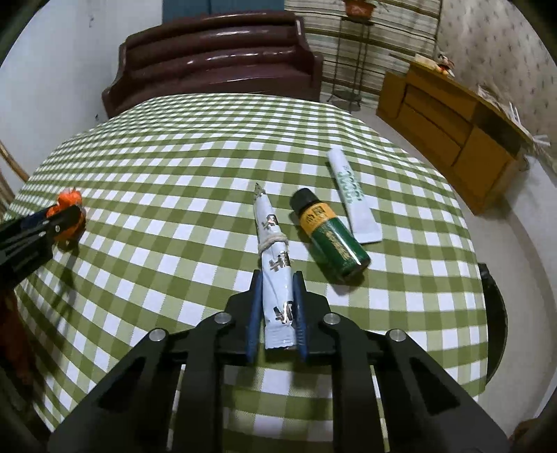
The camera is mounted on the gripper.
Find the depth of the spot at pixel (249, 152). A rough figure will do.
about 20 centimeters
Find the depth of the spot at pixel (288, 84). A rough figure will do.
about 140 centimeters
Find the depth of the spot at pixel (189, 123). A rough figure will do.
about 28 centimeters
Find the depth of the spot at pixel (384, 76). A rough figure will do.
about 132 centimeters
